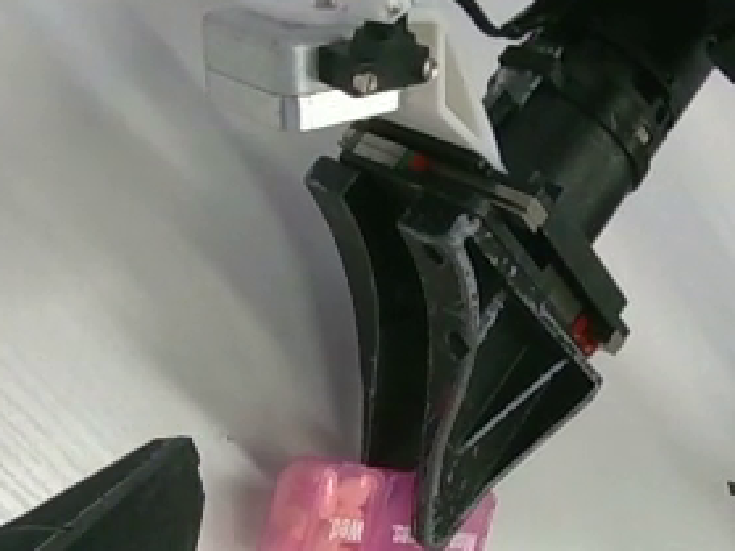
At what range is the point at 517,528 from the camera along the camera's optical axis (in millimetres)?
410

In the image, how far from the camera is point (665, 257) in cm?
54.0

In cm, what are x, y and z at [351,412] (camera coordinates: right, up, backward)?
(-0.5, -5.0, -37.3)

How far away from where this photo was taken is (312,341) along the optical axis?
1.215ft

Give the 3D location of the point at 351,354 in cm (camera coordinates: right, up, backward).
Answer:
(-0.5, -2.9, -38.1)

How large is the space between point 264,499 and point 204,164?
0.116 meters

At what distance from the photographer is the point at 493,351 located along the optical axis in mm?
312

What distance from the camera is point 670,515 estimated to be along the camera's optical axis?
481mm

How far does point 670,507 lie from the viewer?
48.3cm

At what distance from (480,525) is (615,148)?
0.452ft

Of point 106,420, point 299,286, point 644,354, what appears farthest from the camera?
point 644,354

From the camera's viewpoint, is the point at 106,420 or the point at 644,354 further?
the point at 644,354

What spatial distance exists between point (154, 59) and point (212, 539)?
0.162 metres

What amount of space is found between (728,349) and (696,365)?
1.53 inches

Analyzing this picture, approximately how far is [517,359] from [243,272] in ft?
0.332

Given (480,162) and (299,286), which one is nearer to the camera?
(480,162)

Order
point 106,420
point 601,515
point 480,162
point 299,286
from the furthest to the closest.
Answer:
point 601,515 → point 299,286 → point 106,420 → point 480,162

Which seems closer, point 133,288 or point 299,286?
point 133,288

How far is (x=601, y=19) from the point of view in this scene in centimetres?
31.9

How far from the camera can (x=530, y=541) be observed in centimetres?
41.4

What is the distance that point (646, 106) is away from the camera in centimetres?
31.9

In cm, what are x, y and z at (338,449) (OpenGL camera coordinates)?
(-1.0, -6.2, -36.5)

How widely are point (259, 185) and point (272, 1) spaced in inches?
4.40
